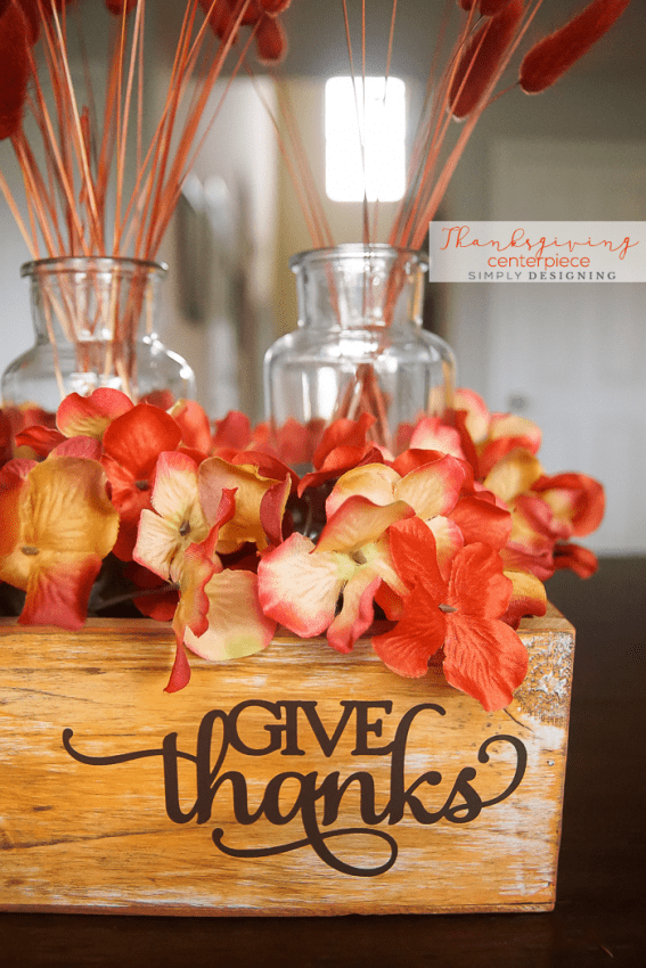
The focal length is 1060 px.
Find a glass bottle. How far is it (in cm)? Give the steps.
Pixel: (358, 346)
Edge pixels: (310, 458), (369, 246)
Apparent size = √((369 − 310)² + (458 − 246)²) = 220 px
True size ≈ 8.6 cm
Depth = focal length × true size ÷ apparent size = 1060 × 8.6 ÷ 220 = 41.4 cm
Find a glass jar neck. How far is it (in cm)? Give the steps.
Pixel: (93, 298)
Edge pixels: (31, 298), (156, 298)
Apparent size = 156 − 31 = 125 px
True size ≈ 4.8 cm
Depth = focal length × true size ÷ apparent size = 1060 × 4.8 ÷ 125 = 40.7 cm
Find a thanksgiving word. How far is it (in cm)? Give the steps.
Pixel: (312, 785)
Edge pixels: (70, 754), (517, 785)
Apparent size = √((517 − 70)² + (785 − 754)²) = 448 px
True size ≈ 14.0 cm
Depth = focal length × true size ÷ apparent size = 1060 × 14.0 ÷ 448 = 33.1 cm
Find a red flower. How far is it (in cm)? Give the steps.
Pixel: (455, 618)
Edge pixels: (400, 523), (503, 707)
Apparent size = √((503 − 400)² + (707 − 523)²) = 211 px
True size ≈ 6.2 cm
Depth = focal length × true size ÷ apparent size = 1060 × 6.2 ÷ 211 = 31.1 cm
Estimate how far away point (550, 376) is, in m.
0.460
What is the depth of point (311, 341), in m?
0.426
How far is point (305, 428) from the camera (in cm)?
42.6
